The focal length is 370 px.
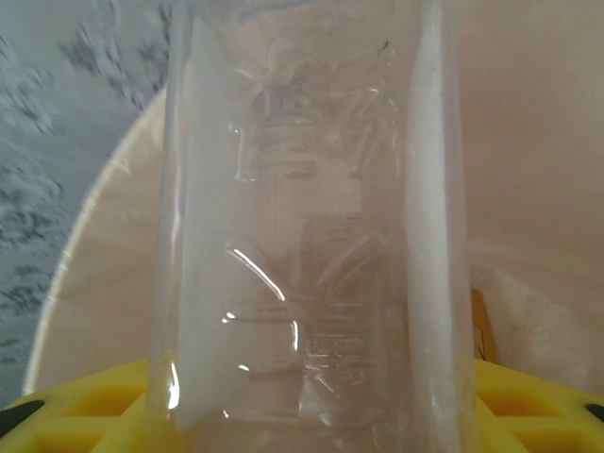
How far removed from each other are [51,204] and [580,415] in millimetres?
201

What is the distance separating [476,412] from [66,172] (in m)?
0.173

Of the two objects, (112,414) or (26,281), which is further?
(26,281)

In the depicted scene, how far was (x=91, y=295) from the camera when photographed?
0.407 ft

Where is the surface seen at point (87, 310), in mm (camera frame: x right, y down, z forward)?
(-74, 28, 123)

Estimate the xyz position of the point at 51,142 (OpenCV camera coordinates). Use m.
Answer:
(-0.101, -0.033, 0.145)

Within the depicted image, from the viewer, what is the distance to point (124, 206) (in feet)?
0.425

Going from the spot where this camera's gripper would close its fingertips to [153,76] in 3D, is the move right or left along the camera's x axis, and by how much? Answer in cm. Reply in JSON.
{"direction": "left", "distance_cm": 6.0}

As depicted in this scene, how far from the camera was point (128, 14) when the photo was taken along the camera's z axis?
4.76 inches

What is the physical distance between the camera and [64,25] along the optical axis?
11.5 centimetres

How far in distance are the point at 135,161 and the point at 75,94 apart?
3.5 centimetres

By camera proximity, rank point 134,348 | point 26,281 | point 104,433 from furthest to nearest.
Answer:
point 26,281
point 134,348
point 104,433

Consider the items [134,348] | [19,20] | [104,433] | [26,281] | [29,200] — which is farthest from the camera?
[26,281]

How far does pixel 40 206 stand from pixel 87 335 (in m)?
0.081

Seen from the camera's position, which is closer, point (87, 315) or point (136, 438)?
point (136, 438)

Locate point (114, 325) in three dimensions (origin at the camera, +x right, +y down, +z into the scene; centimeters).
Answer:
(-6.7, 3.4, 12.9)

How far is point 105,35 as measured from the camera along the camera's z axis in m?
0.122

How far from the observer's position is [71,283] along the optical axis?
121mm

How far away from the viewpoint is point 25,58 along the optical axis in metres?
0.118

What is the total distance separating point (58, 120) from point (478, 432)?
163 mm

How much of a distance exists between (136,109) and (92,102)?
0.016 meters

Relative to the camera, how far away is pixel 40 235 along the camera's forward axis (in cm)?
18.3

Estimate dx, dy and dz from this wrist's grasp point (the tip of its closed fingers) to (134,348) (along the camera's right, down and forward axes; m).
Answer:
(-0.064, 0.009, 0.041)

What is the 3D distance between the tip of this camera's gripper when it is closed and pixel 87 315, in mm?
81

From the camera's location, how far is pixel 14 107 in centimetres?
12.8

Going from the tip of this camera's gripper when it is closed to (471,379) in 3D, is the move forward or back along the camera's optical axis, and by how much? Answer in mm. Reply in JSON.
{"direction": "back", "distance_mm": 23}

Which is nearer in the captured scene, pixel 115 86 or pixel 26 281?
pixel 115 86
